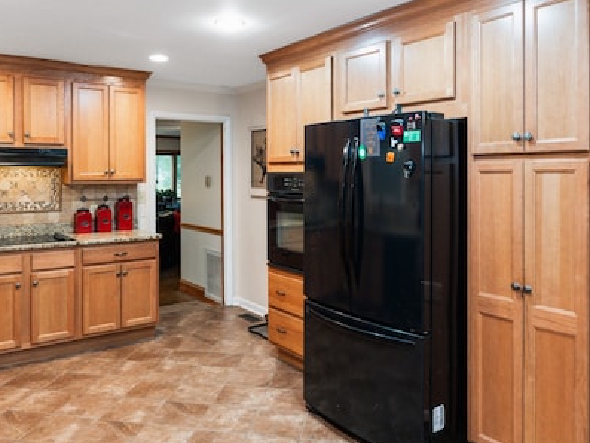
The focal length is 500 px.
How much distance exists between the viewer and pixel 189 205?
629 cm

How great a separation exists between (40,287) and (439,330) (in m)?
2.96

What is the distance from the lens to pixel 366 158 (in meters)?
2.61

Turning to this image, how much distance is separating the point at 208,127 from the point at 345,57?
117 inches

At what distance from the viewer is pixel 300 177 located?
138 inches

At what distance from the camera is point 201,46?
142 inches

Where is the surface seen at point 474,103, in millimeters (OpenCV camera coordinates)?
(877, -582, 2448)

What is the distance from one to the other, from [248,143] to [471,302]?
3.26 meters

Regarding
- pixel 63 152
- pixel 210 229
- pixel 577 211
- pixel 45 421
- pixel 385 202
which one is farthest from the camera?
pixel 210 229

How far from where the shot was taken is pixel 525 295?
92.3 inches

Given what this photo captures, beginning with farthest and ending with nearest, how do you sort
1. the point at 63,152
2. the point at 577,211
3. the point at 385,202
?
1. the point at 63,152
2. the point at 385,202
3. the point at 577,211

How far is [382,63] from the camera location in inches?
114

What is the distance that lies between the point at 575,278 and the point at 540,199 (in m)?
0.36

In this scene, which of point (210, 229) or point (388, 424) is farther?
point (210, 229)

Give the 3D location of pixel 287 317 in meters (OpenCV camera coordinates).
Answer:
(-0.06, 0.70, 3.76)

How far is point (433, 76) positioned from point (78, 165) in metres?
3.02

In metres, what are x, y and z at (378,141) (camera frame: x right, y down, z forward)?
(0.42, -0.41, 2.53)

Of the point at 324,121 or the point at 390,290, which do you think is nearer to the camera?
the point at 390,290

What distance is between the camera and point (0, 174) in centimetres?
414

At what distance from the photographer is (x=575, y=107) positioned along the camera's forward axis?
6.86ft

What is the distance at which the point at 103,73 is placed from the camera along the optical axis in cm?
423

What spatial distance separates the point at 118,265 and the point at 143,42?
183 centimetres

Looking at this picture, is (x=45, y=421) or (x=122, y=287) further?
(x=122, y=287)
